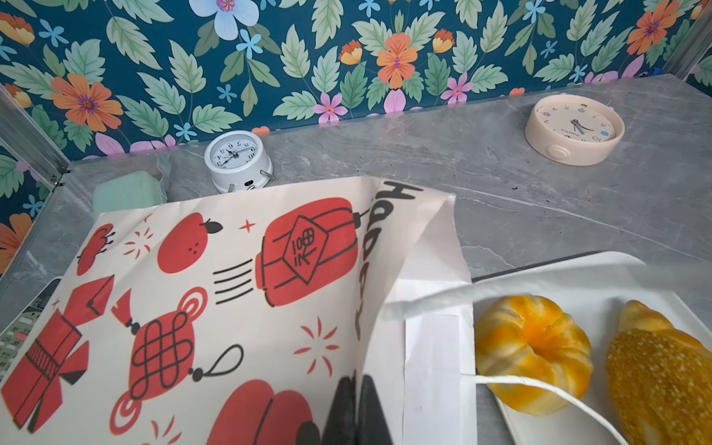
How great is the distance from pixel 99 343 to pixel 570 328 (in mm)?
341

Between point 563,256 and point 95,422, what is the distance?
0.429 metres

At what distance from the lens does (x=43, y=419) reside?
0.536 feet

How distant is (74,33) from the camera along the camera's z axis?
0.404 metres

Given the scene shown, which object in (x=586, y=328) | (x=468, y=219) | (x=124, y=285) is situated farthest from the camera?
(x=468, y=219)

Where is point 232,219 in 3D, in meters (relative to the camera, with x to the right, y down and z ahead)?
(-0.080, -0.002, 0.196)

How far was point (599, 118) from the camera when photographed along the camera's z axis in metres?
0.462

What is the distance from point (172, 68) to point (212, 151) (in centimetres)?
15.1

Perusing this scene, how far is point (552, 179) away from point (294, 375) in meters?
0.447

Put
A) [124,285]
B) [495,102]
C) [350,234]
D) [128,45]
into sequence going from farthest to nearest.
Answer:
[495,102]
[128,45]
[124,285]
[350,234]

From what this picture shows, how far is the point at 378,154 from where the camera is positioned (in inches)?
18.79

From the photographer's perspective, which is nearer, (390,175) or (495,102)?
(390,175)

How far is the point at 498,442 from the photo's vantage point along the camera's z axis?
247mm

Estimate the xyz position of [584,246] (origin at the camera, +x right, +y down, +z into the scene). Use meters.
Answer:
(0.275, 0.027, 0.358)

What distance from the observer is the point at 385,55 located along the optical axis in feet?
1.650

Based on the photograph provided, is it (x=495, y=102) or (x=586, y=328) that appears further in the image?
(x=495, y=102)

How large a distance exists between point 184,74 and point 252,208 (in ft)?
1.292

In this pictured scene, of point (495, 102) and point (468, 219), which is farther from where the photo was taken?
point (495, 102)

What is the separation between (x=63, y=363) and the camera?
17.9 cm

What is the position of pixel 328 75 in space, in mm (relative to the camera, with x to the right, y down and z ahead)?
(-47, -232, 508)

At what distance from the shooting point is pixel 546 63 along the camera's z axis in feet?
1.862

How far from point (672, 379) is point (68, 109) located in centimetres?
74.7

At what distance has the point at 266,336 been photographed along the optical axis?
141 millimetres
